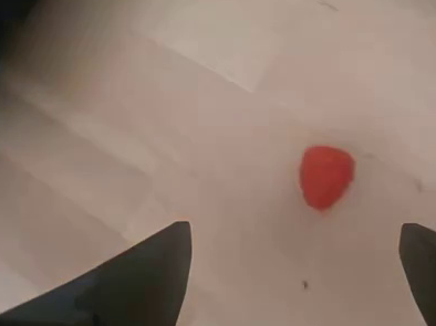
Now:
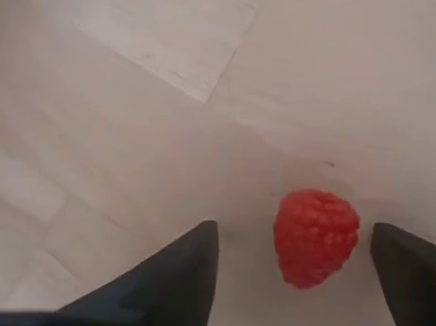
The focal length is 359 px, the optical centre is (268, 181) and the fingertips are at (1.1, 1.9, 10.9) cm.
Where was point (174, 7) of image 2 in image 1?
[230, 31]
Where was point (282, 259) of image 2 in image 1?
[304, 188]
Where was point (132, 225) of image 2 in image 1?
[203, 173]
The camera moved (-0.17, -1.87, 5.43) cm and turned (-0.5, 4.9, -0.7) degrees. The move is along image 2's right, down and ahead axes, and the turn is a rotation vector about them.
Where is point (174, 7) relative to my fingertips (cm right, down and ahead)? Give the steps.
Match in image 1: (230, 31)
Lens distortion: small
Corrected for the turn = (230, 31) rotated by (0.5, -4.9, 0.7) degrees = (200, 25)
Disparity in x = 200 - 174 = 26 px
Pixels from centre = 200 - 268 = -68 px
Depth = (focal length * move right - pixels from centre * move ahead) / disparity = (359 * (-0.17) - (-68) * 5.43) / 26 = (-61.03 - (-369.24)) / 26 = 308.21 / 26 = 11.9 cm
Right of the camera = (x - centre x) * depth / focal length = (174 - 268) * 11.9 / 359 = -3.1 cm
Down from the camera = (y - centre y) * depth / focal length = (7 - 181) * 11.9 / 359 = -5.8 cm
Offset = (right, down, depth) - fingertips = (-3.1, -5.8, 11.9) - (1.1, 1.9, 10.9) = (-4.2, -7.7, 1.0) cm
If I closed now, would that point be between the fingertips? no
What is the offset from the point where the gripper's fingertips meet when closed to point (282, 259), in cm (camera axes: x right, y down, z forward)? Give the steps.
Match in image 1: (304, 188)
Lens distortion: small
Corrected for the turn = (304, 188) rotated by (0.5, -4.9, 0.7) degrees = (273, 185)
Disparity in y = 185 - 259 = -74 px
Pixels from centre = 185 - 181 = 4 px
Depth = (focal length * move down - pixels from centre * move ahead) / disparity = (359 * (-1.87) - 4 * 5.43) / (-74) = (-671.33 - 21.72) / (-74) = -693.05 / (-74) = 9.4 cm
Right of the camera = (x - centre x) * depth / focal length = (282 - 268) * 9.4 / 359 = 0.4 cm
Down from the camera = (y - centre y) * depth / focal length = (259 - 181) * 9.4 / 359 = 2.0 cm
Offset = (right, down, depth) - fingertips = (0.4, 2.0, 9.4) - (1.1, 1.9, 10.9) = (-0.7, 0.1, -1.5) cm
If I closed now, would that point be between the fingertips? yes
